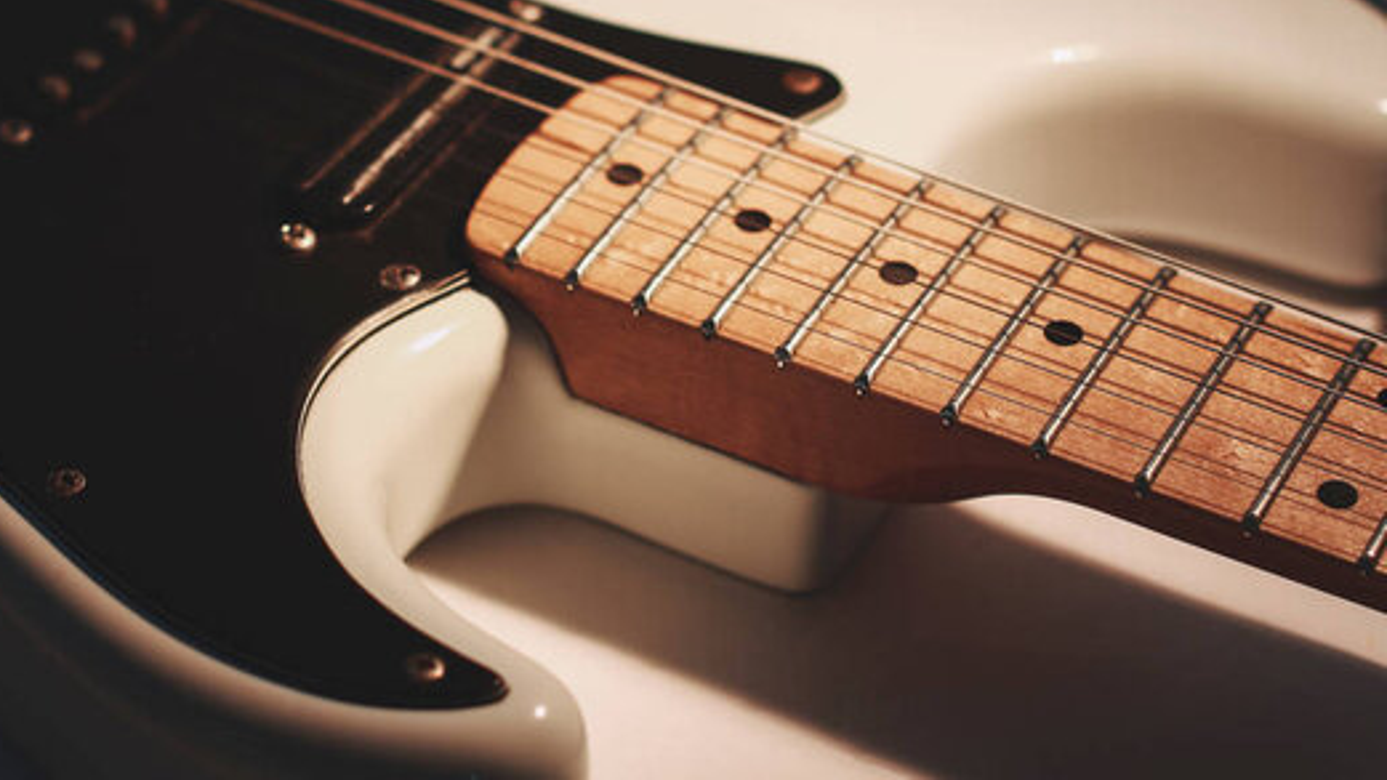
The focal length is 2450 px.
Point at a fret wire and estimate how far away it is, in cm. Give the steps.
Pixel: (1305, 437)
Opposite edges: (1244, 531), (1367, 342)
Apparent size = √((1367 - 1244)² + (531 - 342)²) = 225 px
Physical size ≈ 3.7 cm
Distance from the camera = focal length × physical size / apparent size = 2450 × 3.7 / 225 = 40.3 cm
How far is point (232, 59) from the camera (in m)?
0.506
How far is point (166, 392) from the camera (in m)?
0.435
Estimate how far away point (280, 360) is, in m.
0.439
